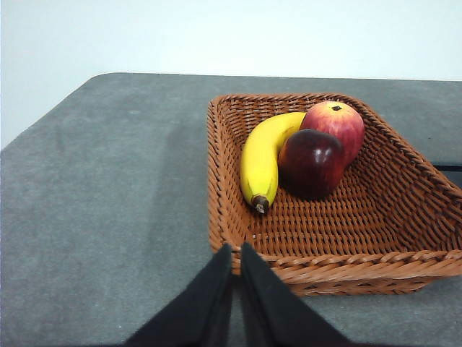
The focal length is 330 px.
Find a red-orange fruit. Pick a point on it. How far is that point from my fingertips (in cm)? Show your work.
Where the fingertips would meet: at (239, 252), depth ≈ 12.3 cm
Red-orange fruit: at (336, 123), depth ≈ 33.5 cm
Forward = object depth − fingertip depth = 33.5 − 12.3 = 21.2 cm
Right of the fingertips ≈ 10.1 cm
Down from the fingertips ≈ -8.1 cm
Total distance = √(forward² + right² + down²) = √(21.2² + 10.1² + (-8.1)²) = 24.8 cm
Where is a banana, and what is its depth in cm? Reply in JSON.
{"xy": [261, 155], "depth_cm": 32.0}
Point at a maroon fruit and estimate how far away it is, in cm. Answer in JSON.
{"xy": [312, 163], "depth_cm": 29.7}
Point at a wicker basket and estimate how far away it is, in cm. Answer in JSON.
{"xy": [404, 217], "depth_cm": 28.5}
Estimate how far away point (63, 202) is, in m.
0.329
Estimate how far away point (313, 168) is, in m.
0.297
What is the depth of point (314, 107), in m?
0.361
